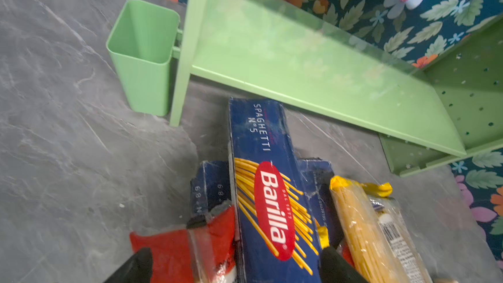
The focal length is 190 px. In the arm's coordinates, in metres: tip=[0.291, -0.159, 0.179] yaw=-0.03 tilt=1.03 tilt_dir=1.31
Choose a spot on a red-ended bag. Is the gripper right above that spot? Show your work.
Red-ended bag: pixel (169, 261)
Spot straight below the gripper: (202, 263)
Error right in the image ≈ -0.024 m
Error up in the image ≈ 0.002 m
Image right, in the arm's axes = (cos(yaw), sin(yaw)) = (cos(-0.03), sin(-0.03)) = (1.000, -0.030)
Image up, in the arm's axes = (-sin(yaw), cos(yaw)) = (0.030, 1.000)
Move = error right · image right + error up · image up = -0.024 · (1.000, -0.030) + 0.002 · (0.030, 1.000) = (-0.024, 0.003) m
Goal = tip + move = (0.291, -0.159) + (-0.024, 0.003) = (0.267, -0.156) m
Length of the move = √((-0.024)² + 0.003²) = 0.024 m
Lined up (within 0.02 m)? 0.024 ≥ 0.02, so no
